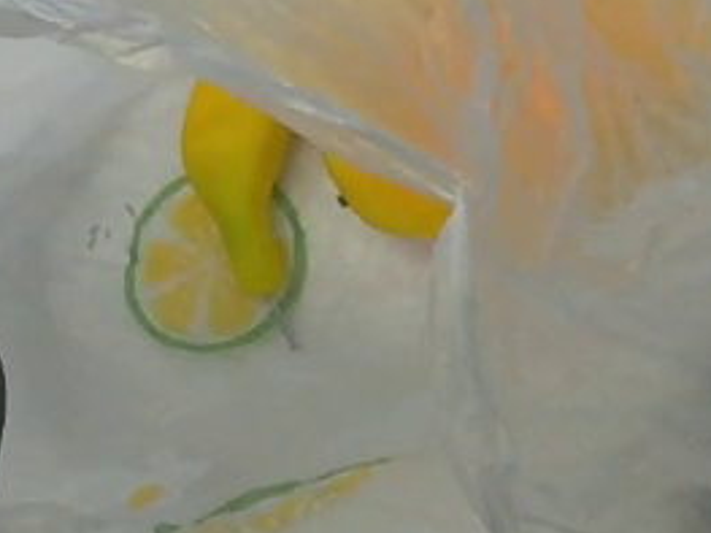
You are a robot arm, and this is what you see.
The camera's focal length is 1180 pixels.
The spot at pixel x=60, y=223 sits forty-one centimetres from the camera.
In camera coordinates, the spot at pixel x=155, y=155 has a depth of forty centimetres.
Looking through the camera, the spot at pixel x=20, y=109 is about forty-two centimetres away.
The z-distance from the camera to the spot at pixel x=371, y=255 is thirty-seven centimetres.
In the real scene, the spot at pixel x=155, y=155 and the spot at pixel x=366, y=493 are separated by thirteen centimetres, point to point.
A string stretched from the spot at pixel x=60, y=223 to the spot at pixel x=98, y=447 would measure eight centimetres.
